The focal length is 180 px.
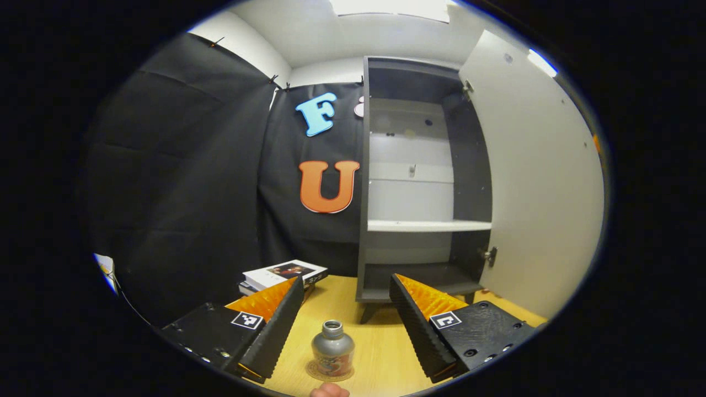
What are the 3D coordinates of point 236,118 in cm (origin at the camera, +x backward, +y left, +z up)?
(-71.8, 62.8, 50.3)

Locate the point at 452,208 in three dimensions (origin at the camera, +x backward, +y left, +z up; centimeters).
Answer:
(-62.9, -40.7, -4.4)

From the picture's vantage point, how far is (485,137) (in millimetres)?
380

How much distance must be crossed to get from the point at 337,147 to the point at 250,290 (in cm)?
85.6

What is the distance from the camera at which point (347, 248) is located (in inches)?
31.99

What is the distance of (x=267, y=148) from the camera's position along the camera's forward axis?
3.004ft

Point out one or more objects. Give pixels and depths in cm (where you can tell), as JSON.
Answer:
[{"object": "round coaster", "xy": [321, 372]}, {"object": "desk", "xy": [380, 347]}, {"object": "bottle", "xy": [332, 350]}, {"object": "cabinet", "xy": [418, 182], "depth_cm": 64.2}]

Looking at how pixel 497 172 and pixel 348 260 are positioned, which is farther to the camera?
pixel 348 260

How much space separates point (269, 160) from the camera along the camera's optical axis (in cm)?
90.5

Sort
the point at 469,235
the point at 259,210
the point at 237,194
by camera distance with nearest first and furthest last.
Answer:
1. the point at 469,235
2. the point at 237,194
3. the point at 259,210

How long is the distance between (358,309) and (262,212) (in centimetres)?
72.8

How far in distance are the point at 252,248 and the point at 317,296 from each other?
0.47m

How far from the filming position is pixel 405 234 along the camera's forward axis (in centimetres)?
61.6

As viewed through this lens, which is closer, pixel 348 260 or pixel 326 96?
pixel 348 260

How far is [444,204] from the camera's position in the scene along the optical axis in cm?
63.2

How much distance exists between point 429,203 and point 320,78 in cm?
200.0

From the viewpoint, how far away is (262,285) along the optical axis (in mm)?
395

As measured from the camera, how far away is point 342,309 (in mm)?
490
